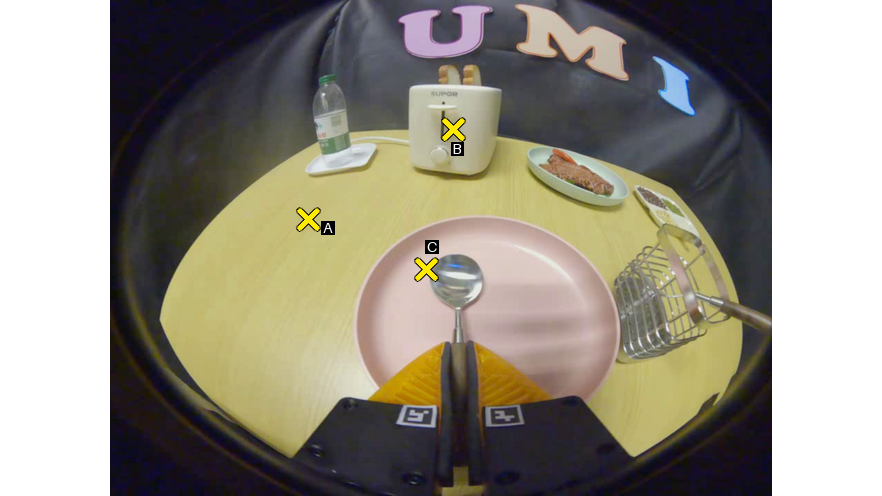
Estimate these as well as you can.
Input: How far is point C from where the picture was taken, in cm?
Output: The camera is 20.1 centimetres from point C.
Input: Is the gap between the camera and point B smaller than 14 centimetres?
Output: no
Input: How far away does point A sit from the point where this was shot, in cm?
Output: Around 27.8 centimetres.
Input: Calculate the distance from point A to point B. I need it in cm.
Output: ~24.5 centimetres
